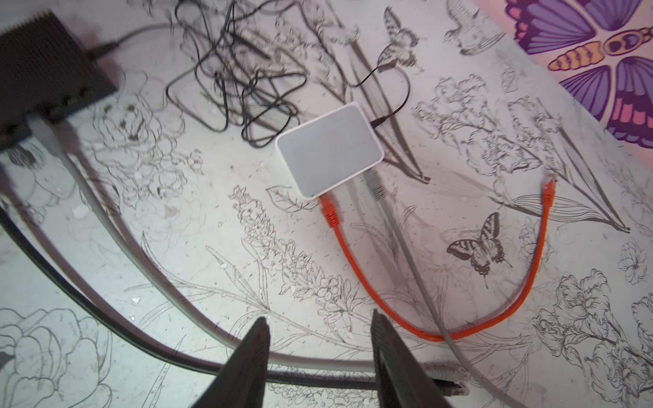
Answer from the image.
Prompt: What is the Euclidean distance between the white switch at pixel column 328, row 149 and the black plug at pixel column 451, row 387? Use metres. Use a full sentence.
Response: In the real scene, the white switch at pixel column 328, row 149 and the black plug at pixel column 451, row 387 are separated by 0.259 metres, point to point.

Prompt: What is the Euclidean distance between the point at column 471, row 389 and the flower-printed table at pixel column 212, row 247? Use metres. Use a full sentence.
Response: In the real scene, the point at column 471, row 389 and the flower-printed table at pixel column 212, row 247 are separated by 0.308 metres, point to point.

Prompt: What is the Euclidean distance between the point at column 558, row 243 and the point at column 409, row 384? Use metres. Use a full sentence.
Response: In the real scene, the point at column 558, row 243 and the point at column 409, row 384 are separated by 0.385 metres, point to point.

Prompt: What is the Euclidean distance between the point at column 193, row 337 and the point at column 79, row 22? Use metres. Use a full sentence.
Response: In the real scene, the point at column 193, row 337 and the point at column 79, row 22 are separated by 0.308 metres, point to point.

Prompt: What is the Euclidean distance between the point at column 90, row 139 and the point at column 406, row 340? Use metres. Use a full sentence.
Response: In the real scene, the point at column 90, row 139 and the point at column 406, row 340 are separated by 0.361 metres, point to point.

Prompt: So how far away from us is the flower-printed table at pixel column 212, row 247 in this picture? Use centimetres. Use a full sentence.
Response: In camera coordinates, the flower-printed table at pixel column 212, row 247 has a depth of 22.0 centimetres.

